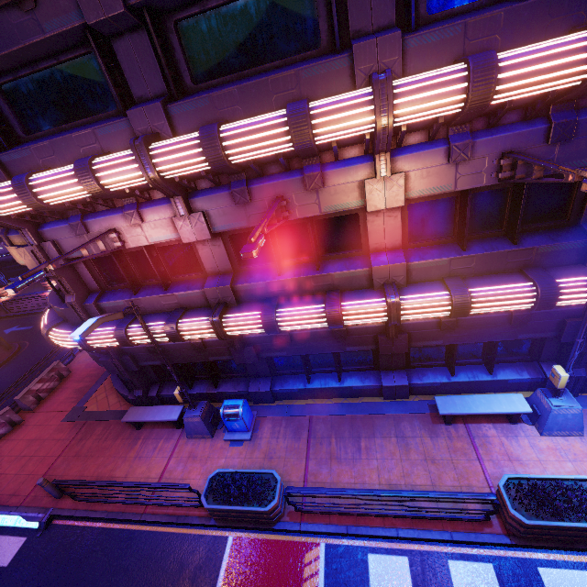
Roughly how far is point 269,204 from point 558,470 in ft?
33.6

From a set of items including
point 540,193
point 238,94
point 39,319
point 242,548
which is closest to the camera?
point 238,94

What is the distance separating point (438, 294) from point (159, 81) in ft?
27.3

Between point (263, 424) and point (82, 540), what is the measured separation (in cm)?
630

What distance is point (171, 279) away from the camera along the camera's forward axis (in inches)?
383

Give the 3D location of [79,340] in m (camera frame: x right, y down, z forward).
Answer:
(-7.17, 1.58, 9.82)

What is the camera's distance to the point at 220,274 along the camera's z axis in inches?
363

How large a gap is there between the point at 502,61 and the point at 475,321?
20.3 feet

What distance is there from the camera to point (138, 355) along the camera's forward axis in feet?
36.7

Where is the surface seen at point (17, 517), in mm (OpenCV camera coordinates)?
(-9259, 7533, 9859)

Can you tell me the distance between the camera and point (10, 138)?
7801 mm

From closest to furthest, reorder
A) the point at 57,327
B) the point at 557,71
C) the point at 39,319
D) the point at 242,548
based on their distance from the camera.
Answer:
the point at 557,71, the point at 242,548, the point at 57,327, the point at 39,319

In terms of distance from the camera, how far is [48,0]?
19.0ft

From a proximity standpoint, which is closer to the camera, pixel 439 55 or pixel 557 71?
pixel 557 71

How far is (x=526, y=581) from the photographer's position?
634cm

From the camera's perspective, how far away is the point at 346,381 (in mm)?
10797

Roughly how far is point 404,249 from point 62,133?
934 centimetres

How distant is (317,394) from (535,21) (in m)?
11.0

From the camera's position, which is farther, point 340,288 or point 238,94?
point 340,288

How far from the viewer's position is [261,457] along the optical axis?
9.78m

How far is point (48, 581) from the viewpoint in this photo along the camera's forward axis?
8.25 m

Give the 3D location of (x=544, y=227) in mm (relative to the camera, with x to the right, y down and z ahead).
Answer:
(6323, -1676, 7398)

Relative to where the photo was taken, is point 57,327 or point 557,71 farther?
point 57,327
